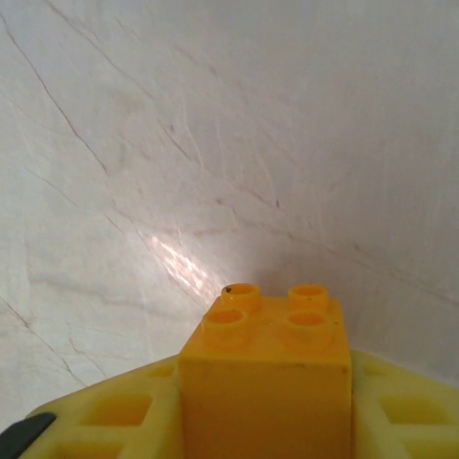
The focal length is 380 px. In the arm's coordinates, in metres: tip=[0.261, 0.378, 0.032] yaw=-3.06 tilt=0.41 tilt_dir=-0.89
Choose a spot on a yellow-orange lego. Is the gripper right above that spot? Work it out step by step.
Yellow-orange lego: at (270, 368)
Spot straight below the gripper: (266, 372)
Offset right in the picture ≈ 0.006 m
Offset up in the picture ≈ 0.013 m
Picture right, in the arm's axes = (cos(yaw), sin(yaw)) = (cos(-3.06), sin(-3.06)) = (-0.997, -0.082)
Picture up, in the arm's axes = (-sin(yaw), cos(yaw)) = (0.082, -0.997)
Move = offset right × picture right + offset up × picture up = 0.006 × (-0.997, -0.082) + 0.013 × (0.082, -0.997) = (-0.005, -0.013) m
New position = tip + move = (0.261, 0.378) + (-0.005, -0.013) = (0.256, 0.365) m
Length of the move = √((-0.005)² + (-0.013)²) = 0.014 m
Lined up (within 0.02 m)? 0.014 < 0.02, so yes
